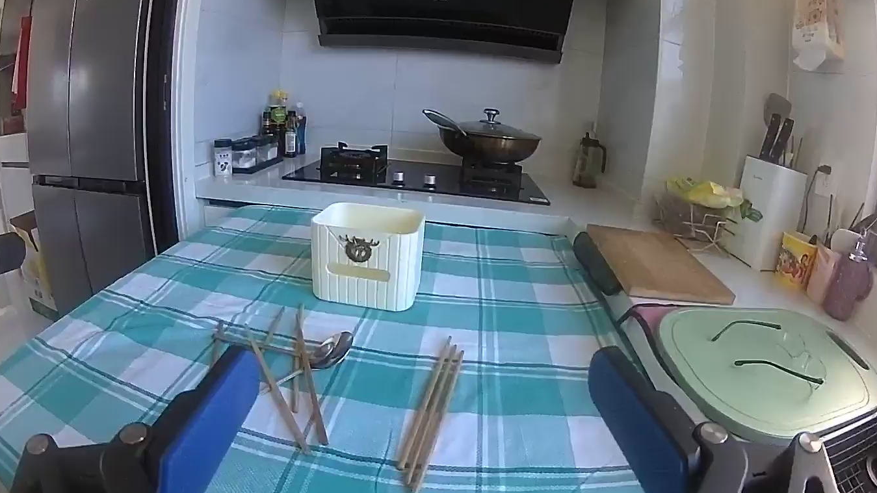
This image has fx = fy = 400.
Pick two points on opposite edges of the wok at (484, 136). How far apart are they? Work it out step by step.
Physical span ~ 29.4 cm
Edges: (440, 136), (537, 136)
Span in pixels = 537 - 440 = 97 px
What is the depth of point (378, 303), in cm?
58.8
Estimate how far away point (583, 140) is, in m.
1.31
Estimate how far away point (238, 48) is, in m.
1.11
